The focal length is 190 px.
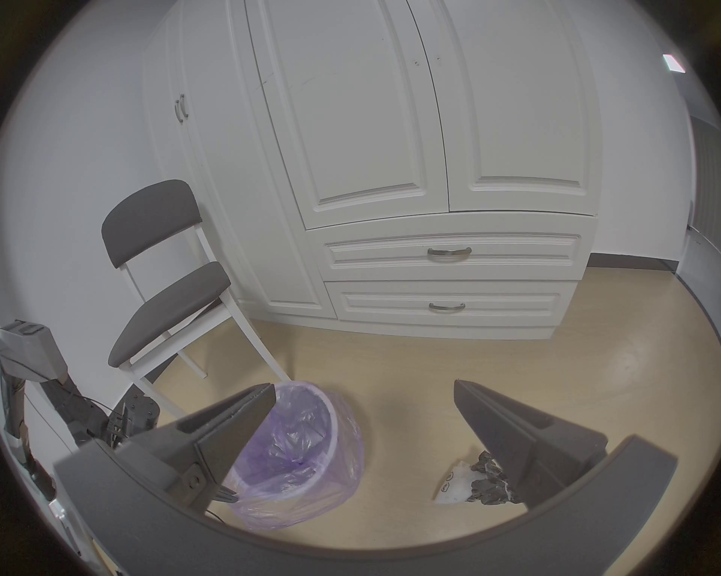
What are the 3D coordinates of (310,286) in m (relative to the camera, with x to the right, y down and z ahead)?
(-0.185, -0.008, 0.703)

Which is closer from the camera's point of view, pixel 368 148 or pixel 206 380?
pixel 368 148

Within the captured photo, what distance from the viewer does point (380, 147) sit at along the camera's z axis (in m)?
0.376

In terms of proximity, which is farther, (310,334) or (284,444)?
(310,334)

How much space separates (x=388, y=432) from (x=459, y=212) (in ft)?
1.912

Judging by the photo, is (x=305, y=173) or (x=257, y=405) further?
(x=305, y=173)

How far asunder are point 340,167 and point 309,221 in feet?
0.601

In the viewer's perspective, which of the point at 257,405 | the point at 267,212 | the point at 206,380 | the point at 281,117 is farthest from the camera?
the point at 206,380

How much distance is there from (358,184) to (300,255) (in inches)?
12.08

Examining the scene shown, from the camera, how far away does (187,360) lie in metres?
0.643

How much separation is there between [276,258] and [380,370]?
536 mm

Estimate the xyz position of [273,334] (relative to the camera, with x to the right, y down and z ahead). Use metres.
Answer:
(-0.428, 0.223, 0.893)

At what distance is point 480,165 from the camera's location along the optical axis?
13.03 inches

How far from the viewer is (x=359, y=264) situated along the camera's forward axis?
0.575 meters

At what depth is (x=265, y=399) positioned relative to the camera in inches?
3.08

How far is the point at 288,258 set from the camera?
25.77 inches

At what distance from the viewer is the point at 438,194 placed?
1.305 ft

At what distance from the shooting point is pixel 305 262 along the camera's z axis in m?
0.640

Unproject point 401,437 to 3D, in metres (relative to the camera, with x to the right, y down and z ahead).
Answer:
(0.106, 0.389, 0.426)

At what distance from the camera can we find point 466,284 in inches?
19.79

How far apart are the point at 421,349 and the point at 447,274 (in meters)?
0.295

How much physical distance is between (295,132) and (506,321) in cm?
81.0

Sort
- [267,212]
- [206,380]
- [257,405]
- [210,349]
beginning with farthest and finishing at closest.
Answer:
[210,349] → [206,380] → [267,212] → [257,405]
